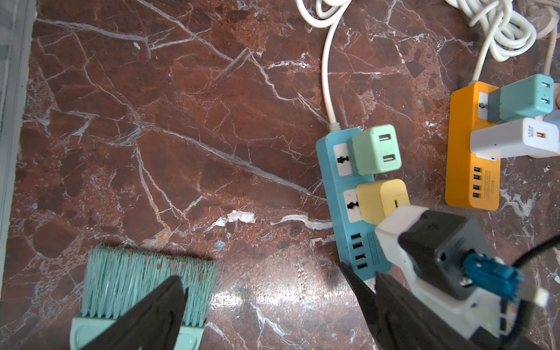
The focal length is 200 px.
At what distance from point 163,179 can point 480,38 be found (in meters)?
0.50

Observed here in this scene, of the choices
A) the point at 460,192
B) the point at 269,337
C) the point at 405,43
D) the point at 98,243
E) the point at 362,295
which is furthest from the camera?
the point at 405,43

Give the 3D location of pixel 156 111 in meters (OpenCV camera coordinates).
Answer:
(-0.136, -0.065, 0.218)

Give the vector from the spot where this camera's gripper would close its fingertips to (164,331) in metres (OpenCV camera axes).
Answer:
(-0.048, 0.011, -0.014)

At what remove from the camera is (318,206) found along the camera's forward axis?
9.56 inches

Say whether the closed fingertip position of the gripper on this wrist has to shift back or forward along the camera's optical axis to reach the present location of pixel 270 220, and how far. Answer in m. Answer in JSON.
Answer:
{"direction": "forward", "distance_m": 0.136}

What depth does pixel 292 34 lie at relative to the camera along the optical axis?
9.92 inches

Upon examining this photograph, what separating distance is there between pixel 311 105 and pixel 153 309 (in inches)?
9.32

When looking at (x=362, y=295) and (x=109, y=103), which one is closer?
(x=362, y=295)

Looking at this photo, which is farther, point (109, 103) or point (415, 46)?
point (415, 46)

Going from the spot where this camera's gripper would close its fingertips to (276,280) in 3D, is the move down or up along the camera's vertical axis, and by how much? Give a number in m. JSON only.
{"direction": "down", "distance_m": 0.066}

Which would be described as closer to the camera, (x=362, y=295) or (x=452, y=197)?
(x=362, y=295)

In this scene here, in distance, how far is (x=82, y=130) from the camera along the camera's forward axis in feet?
0.67

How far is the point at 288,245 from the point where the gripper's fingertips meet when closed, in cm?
14.1

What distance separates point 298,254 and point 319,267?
0.101 ft

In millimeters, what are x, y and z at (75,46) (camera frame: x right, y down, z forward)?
(-216, -127, 208)

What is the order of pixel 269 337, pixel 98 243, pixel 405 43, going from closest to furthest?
1. pixel 98 243
2. pixel 269 337
3. pixel 405 43

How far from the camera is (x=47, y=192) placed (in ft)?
0.64

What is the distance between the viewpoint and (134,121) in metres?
0.21

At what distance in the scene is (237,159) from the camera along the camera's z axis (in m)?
0.23

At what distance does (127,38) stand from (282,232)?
0.27 metres

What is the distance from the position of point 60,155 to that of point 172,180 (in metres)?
0.11

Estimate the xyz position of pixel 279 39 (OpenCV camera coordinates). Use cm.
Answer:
(0.1, -16.1, 24.8)

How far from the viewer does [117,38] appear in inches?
8.48

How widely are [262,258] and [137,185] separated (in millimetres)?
155

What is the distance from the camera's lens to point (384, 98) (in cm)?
27.0

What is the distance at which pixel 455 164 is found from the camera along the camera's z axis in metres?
0.27
